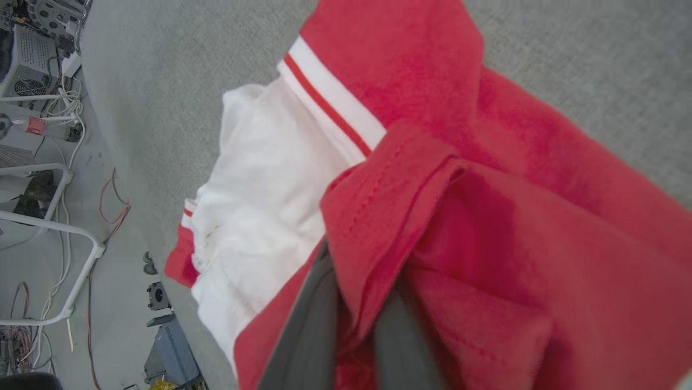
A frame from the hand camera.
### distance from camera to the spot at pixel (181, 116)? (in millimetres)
around 172 millimetres

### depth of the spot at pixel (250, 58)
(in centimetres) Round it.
around 15 centimetres

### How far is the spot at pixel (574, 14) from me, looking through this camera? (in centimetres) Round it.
around 8 centimetres

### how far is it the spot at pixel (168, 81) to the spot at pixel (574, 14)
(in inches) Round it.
around 9 inches

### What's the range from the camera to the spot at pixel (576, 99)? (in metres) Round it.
around 0.08 metres

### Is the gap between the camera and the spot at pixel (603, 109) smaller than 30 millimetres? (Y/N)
N

